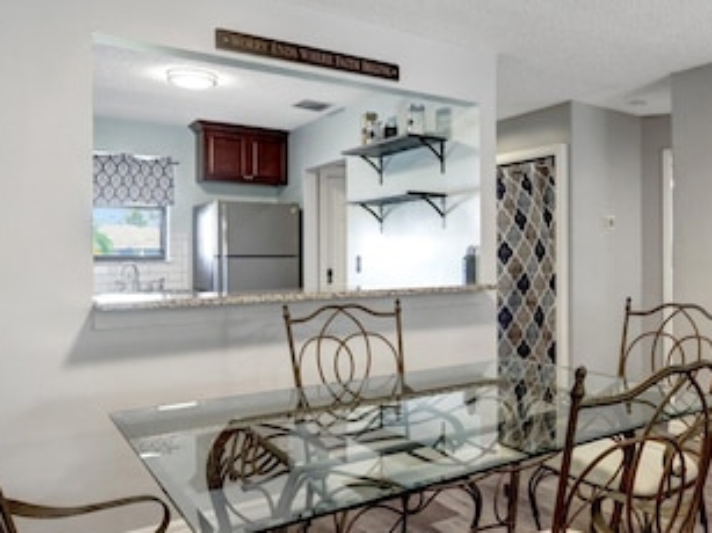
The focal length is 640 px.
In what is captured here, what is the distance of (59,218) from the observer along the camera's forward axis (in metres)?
2.78

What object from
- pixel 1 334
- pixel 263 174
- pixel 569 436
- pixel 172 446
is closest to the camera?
pixel 569 436

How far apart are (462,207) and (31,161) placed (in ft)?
7.56

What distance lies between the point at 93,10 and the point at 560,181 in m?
3.42

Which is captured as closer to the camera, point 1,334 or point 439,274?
point 1,334

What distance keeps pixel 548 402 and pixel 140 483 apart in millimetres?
1716

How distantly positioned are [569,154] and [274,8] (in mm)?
2726

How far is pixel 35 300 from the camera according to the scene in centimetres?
275

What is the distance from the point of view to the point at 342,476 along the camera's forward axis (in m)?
1.60

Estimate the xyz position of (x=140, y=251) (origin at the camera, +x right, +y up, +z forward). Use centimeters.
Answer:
(-169, 13, 591)

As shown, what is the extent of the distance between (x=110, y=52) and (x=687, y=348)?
13.0ft

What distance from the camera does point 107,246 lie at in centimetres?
589

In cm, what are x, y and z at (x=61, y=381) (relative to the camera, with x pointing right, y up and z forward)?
(-107, -44, 278)

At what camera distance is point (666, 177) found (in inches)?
199

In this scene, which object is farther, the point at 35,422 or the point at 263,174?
the point at 263,174

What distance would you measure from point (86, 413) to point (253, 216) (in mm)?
3031

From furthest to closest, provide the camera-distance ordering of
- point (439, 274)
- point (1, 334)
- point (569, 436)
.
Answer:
point (439, 274)
point (1, 334)
point (569, 436)

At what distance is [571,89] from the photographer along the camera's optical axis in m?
4.50

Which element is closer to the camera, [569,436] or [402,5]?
[569,436]

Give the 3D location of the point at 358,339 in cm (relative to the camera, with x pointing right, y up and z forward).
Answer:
(5, -37, 333)

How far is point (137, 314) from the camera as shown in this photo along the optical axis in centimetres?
288

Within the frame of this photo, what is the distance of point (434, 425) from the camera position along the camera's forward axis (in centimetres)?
201

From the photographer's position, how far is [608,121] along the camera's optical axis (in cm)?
504
